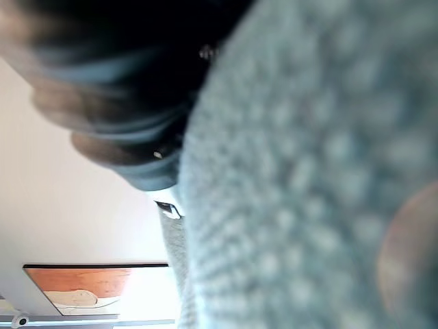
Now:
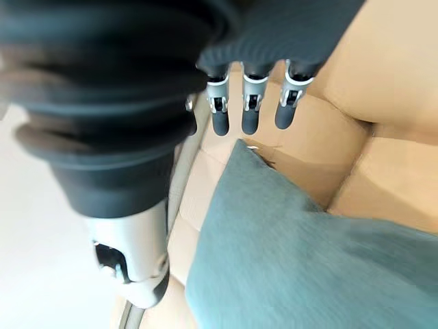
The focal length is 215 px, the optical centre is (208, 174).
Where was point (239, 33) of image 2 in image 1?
moved
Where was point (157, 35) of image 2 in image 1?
on the gripper
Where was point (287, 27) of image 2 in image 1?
moved
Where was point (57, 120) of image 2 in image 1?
moved
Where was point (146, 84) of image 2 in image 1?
on the gripper
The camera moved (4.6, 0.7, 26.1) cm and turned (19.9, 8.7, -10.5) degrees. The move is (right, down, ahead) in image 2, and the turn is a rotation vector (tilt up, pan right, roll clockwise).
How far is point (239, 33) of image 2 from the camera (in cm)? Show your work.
Same point in image 1: it moved, so can't triangulate
Estimated depth ≈ 6.5 cm
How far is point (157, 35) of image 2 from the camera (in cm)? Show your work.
Same point in image 1: it moves with the camera, so can't triangulate
Estimated depth ≈ 4.5 cm
